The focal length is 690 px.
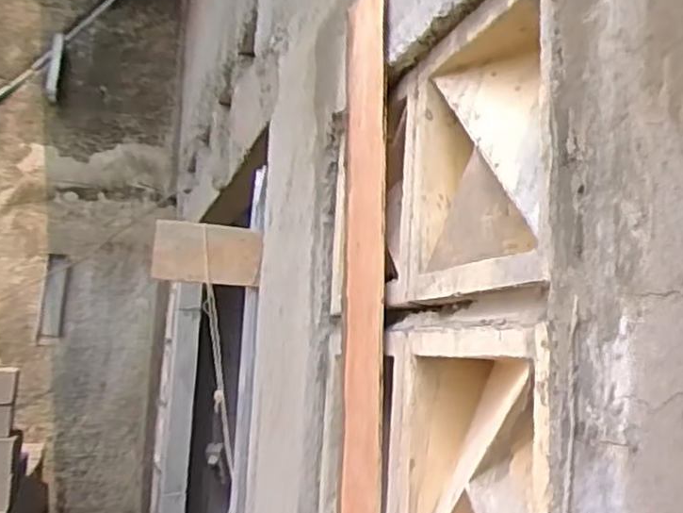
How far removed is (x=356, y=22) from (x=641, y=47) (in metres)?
0.40

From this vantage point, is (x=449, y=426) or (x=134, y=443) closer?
(x=449, y=426)

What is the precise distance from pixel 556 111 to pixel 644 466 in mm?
179

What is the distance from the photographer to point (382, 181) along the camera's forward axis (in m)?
0.58

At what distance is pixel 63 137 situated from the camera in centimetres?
266.6

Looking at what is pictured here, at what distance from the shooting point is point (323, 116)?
78.0cm

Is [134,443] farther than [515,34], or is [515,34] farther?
[134,443]

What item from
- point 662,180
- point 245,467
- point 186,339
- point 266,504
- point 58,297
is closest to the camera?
point 662,180

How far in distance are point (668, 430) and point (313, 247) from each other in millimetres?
551

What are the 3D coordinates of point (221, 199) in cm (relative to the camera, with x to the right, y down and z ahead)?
(-28.7, -13.9, 171.0)

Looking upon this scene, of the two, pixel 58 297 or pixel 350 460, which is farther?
pixel 58 297

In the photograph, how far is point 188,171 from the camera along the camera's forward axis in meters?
2.58

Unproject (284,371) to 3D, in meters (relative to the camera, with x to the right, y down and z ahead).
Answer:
(-0.068, 0.140, 0.855)

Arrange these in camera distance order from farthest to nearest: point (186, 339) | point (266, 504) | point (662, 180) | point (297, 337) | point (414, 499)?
point (186, 339), point (266, 504), point (297, 337), point (414, 499), point (662, 180)

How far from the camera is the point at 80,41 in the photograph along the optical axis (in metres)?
2.68

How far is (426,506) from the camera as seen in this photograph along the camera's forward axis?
504mm

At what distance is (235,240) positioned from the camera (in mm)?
1029

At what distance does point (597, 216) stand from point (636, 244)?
0.03m

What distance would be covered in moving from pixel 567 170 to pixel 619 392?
0.11m

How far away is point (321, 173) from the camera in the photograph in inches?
30.29

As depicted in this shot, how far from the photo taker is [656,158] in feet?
0.91

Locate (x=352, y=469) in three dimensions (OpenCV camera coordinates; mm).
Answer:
(10, 184, 601)

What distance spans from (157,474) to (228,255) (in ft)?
5.67
